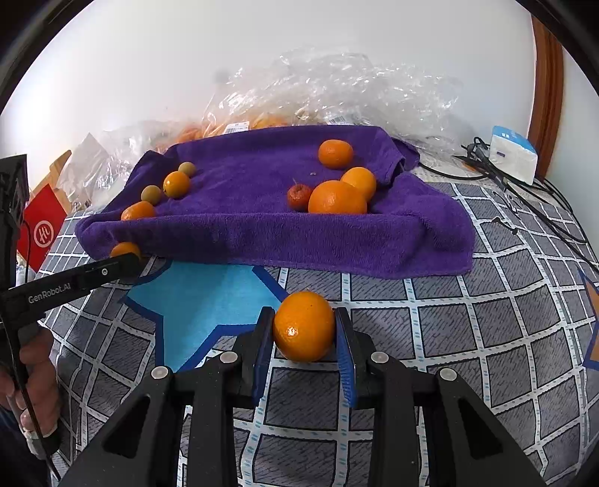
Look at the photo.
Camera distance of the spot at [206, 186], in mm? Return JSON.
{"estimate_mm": 251}

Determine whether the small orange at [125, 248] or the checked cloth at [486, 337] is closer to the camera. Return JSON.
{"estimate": "checked cloth"}

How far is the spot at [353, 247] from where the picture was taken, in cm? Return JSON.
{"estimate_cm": 14.3}

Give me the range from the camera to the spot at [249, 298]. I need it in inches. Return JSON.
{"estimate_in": 5.8}

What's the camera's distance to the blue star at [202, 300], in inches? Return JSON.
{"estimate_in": 5.9}

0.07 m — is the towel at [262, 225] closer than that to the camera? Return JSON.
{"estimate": false}

